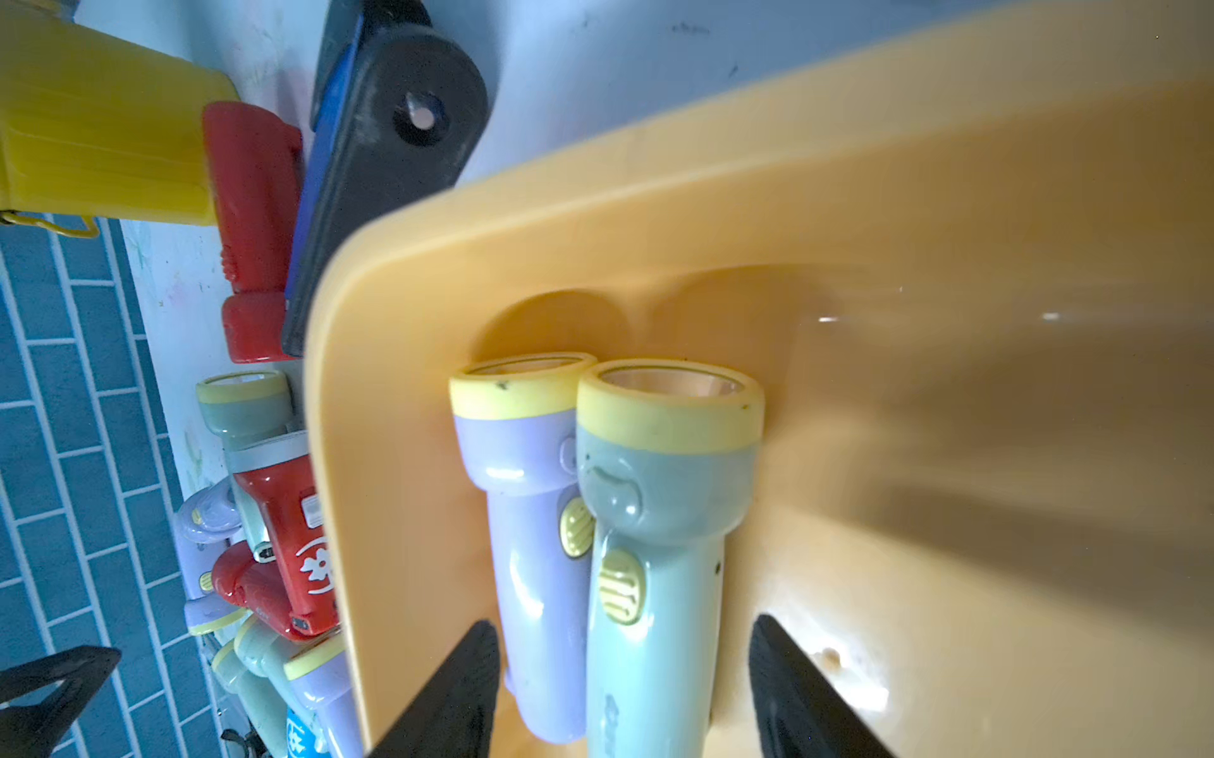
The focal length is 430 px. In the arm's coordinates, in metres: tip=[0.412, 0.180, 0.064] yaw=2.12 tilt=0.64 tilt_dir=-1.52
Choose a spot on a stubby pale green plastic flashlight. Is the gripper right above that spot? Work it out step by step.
Stubby pale green plastic flashlight: at (657, 524)
Where the gripper would land: (635, 613)
Gap right in the picture: about 0.006 m
Gap up in the picture: about 0.022 m
Picture right, in the arm's axes = (cos(yaw), sin(yaw)) = (cos(2.12), sin(2.12)) = (-0.522, 0.853)
Picture up, in the arm's axes = (-sin(yaw), cos(yaw)) = (-0.853, -0.522)
Move = gap right * picture right + gap up * picture up = 0.006 * (-0.522, 0.853) + 0.022 * (-0.853, -0.522) = (-0.022, -0.006) m
New position = tip + move = (0.412, 0.180) + (-0.022, -0.006) = (0.390, 0.174) m
Length of the move = sqrt((-0.022)^2 + (-0.006)^2) = 0.023 m
Lined up (within 0.02 m)? 0.023 >= 0.02, so no
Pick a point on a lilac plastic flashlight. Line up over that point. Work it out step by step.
Lilac plastic flashlight: at (527, 498)
Where the gripper would land: (635, 613)
Gap right in the picture: about -0.039 m
Gap up in the picture: about 0.016 m
Picture right, in the arm's axes = (cos(yaw), sin(yaw)) = (cos(2.12), sin(2.12)) = (-0.522, 0.853)
Picture up, in the arm's axes = (-sin(yaw), cos(yaw)) = (-0.853, -0.522)
Move = gap right * picture right + gap up * picture up = -0.039 * (-0.522, 0.853) + 0.016 * (-0.853, -0.522) = (0.007, -0.042) m
New position = tip + move = (0.412, 0.180) + (0.007, -0.042) = (0.419, 0.138) m
Length of the move = sqrt(0.007^2 + (-0.042)^2) = 0.043 m
Already lined up (within 0.02 m)? 0.043 >= 0.02, so no
